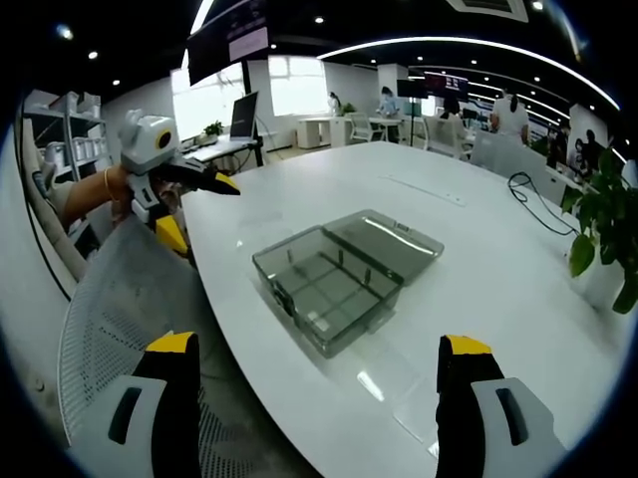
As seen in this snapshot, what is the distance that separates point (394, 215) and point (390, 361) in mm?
310

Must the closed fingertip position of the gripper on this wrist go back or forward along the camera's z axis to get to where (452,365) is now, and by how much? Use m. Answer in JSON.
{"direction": "back", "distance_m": 0.062}

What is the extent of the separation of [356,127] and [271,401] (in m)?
3.92

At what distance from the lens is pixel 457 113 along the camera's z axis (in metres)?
1.55

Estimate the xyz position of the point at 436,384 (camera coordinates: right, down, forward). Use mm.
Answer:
(117, 142, 153)

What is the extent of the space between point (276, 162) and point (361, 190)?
0.50 metres

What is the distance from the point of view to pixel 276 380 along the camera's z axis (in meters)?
0.18

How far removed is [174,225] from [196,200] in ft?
1.69

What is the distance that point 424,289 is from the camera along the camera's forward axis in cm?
25.9

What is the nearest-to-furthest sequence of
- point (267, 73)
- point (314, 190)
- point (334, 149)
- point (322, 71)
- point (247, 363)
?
point (247, 363) < point (314, 190) < point (334, 149) < point (267, 73) < point (322, 71)

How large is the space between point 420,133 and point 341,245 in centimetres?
459.8

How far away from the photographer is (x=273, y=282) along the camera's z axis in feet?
0.76

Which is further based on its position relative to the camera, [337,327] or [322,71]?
[322,71]

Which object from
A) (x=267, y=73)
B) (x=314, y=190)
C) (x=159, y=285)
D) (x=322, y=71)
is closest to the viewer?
(x=159, y=285)

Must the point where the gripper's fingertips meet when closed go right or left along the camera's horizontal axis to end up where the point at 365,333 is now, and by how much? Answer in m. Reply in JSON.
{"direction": "right", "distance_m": 0.047}

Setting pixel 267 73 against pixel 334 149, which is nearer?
pixel 334 149

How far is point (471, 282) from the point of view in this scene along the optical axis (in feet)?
0.83

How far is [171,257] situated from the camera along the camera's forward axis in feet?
0.93

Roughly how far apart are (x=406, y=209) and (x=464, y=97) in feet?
8.65

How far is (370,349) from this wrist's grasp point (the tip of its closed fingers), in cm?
10.4

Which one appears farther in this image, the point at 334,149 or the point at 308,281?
the point at 334,149

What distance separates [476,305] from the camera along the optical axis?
0.22 metres

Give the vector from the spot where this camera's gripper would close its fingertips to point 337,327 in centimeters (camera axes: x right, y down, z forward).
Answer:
(1.6, 3.3, 10.2)

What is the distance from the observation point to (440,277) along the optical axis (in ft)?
0.89

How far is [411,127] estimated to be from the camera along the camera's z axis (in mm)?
3110

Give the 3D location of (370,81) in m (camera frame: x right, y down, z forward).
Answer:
(1.546, -4.978, 4.886)

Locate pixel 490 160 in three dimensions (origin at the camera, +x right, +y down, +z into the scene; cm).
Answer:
(88.7, -43.2, 75.9)
